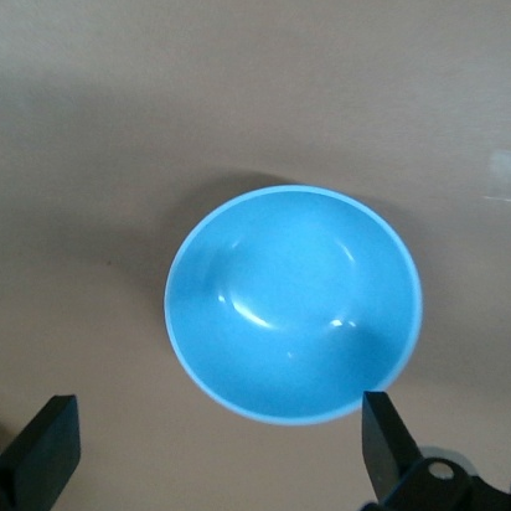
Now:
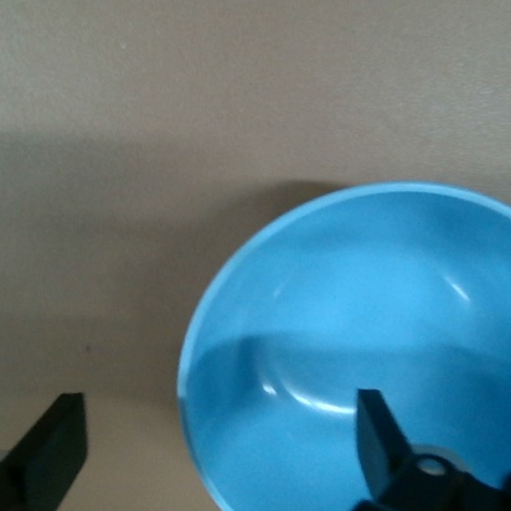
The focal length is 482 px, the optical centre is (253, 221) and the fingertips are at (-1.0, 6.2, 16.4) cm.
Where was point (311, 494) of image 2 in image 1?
[241, 366]
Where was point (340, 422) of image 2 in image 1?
[266, 333]
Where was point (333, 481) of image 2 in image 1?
[255, 362]
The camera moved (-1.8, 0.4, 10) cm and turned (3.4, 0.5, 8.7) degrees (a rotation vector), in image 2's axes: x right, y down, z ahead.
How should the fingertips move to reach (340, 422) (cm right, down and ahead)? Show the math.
Match in image 1: (266, 333)
Lens distortion: small
Corrected for the turn = (266, 333) rotated by (-3.4, -0.5, -8.7) degrees = (281, 360)
Disparity in y = 360 - 422 = -62 px
Pixels from centre = 360 - 221 = 139 px
Depth = (focal length * move down - pixels from centre * move ahead) / disparity = (482 * 0.4 - 139 * 10) / (-62) = (192.8 - 1390) / (-62) = -1197.2 / (-62) = 19.3 cm
Right of the camera = (x - centre x) * depth / focal length = (340 - 253) * 19.3 / 482 = 3.5 cm
Down from the camera = (y - centre y) * depth / focal length = (422 - 221) * 19.3 / 482 = 8.0 cm
Offset = (right, down, depth) - fingertips = (3.5, 8.0, 19.3) - (-1.0, 6.2, 16.4) = (4.5, 1.8, 2.9) cm
Would the fingertips close on that exact spot? no
